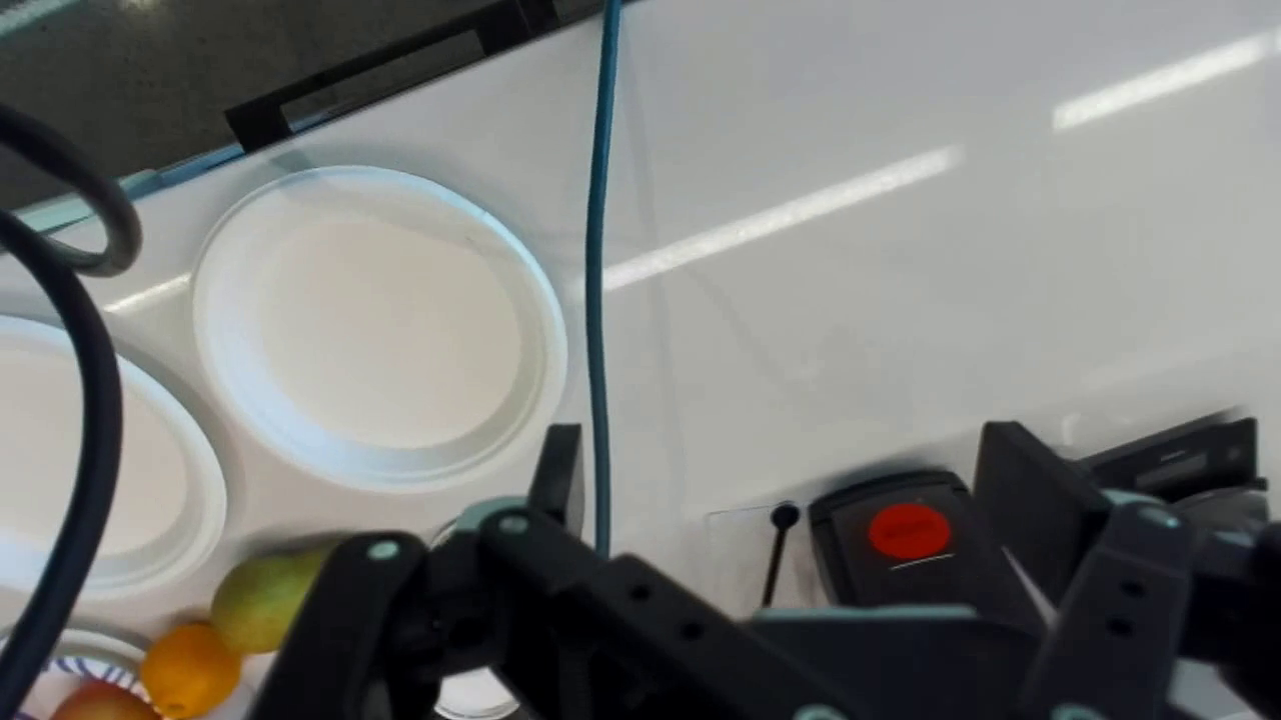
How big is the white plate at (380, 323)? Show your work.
Actual size ≈ 22.1 cm
Edges: (195, 329), (563, 329)
Apparent size = 563 - 195 = 368 px
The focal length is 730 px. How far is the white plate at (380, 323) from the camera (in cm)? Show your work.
Distance = focal length × actual size / apparent size = 730 × 22.1 / 368 = 43.8 cm
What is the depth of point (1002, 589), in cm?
44.2
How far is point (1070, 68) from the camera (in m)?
0.42
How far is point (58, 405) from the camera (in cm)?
47.2
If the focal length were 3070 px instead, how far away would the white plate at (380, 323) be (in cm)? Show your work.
Distance = focal length × actual size / apparent size = 3070 × 22.1 / 368 = 184.4 cm
